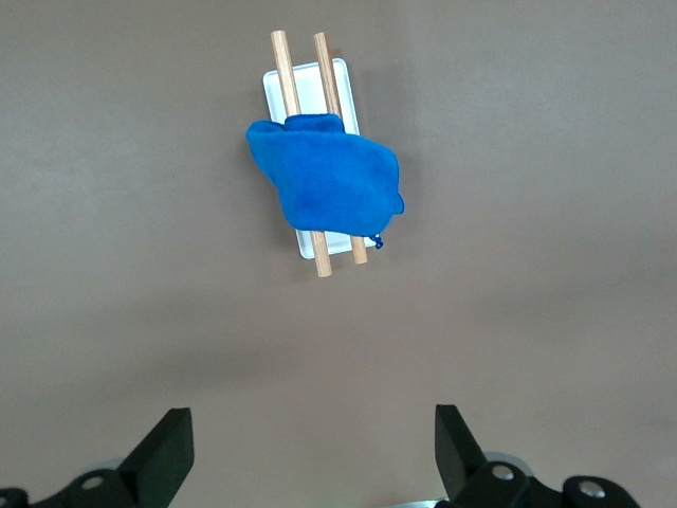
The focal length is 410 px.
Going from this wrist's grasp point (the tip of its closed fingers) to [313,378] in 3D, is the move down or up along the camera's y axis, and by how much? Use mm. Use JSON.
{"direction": "down", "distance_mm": 107}

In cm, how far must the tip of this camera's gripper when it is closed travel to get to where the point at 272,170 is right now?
31.2

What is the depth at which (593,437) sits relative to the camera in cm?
61.2

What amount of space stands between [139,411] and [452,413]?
572mm

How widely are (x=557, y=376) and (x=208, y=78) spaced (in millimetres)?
630

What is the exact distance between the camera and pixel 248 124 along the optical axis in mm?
521

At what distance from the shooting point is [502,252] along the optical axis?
56.0 centimetres

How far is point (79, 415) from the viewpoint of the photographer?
0.576 m

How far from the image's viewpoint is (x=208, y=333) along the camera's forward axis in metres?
0.565

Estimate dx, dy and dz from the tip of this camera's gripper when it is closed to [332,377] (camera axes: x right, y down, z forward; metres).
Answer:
(-0.003, 0.106, 0.417)

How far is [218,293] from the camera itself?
556mm

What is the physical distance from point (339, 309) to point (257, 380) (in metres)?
0.154

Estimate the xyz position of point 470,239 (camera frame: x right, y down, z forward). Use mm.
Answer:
(174, -26, 556)

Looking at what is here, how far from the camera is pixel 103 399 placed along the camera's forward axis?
1.883 feet

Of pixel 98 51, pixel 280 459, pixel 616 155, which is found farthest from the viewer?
pixel 280 459

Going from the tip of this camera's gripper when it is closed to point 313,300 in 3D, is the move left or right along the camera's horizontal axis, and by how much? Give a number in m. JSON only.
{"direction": "left", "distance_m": 0.028}

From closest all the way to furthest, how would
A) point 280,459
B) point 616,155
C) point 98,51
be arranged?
point 98,51
point 616,155
point 280,459

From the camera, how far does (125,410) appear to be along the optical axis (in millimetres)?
578

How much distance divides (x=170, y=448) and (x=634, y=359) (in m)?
0.674

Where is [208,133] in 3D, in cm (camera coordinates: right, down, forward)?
(-17.0, -15.9, 52.2)

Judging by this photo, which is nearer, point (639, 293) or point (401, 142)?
point (401, 142)

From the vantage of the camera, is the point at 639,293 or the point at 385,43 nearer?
the point at 385,43

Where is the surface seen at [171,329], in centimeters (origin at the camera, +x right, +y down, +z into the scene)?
(-23.4, 9.8, 56.2)

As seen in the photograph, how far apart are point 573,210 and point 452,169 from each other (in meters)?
0.178

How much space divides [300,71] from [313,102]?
40mm

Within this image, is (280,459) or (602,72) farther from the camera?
(280,459)

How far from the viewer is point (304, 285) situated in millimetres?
559
